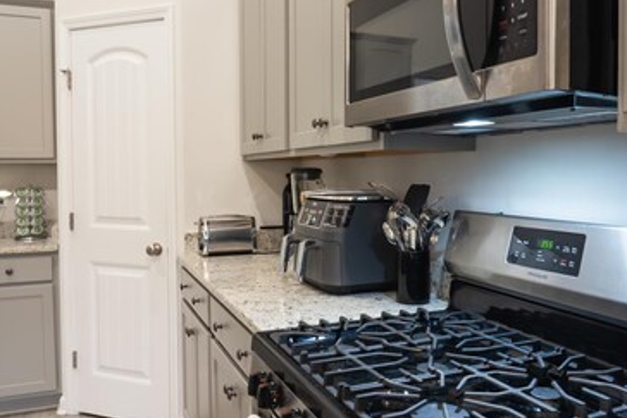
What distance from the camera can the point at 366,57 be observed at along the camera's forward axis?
1553mm

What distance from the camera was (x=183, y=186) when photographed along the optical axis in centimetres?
306

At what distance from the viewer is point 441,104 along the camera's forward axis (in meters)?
1.19

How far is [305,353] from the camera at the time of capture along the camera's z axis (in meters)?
1.27

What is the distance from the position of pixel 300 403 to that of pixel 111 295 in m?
2.27

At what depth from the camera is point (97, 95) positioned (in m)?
3.16

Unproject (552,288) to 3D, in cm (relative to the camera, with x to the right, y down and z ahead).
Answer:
(52, 17, 129)

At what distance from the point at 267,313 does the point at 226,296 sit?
0.27m

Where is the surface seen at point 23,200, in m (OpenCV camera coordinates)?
(-1.66, -0.05, 3.62)

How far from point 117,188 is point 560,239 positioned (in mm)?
2411

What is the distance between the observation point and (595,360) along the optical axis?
118 cm

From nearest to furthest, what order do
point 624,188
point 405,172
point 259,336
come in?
point 624,188, point 259,336, point 405,172

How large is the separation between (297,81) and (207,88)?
983 mm

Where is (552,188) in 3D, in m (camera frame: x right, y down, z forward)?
(0.57, -0.05, 1.42)

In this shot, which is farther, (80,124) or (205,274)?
(80,124)

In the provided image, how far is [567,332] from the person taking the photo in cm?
127

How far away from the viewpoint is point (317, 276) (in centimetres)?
197

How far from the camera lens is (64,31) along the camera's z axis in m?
3.18

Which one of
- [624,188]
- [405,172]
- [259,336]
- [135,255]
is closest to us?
[624,188]

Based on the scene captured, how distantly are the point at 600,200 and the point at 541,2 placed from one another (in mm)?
544

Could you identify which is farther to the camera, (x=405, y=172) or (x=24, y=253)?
(x=24, y=253)

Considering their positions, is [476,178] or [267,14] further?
[267,14]

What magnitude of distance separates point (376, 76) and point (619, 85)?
70 centimetres
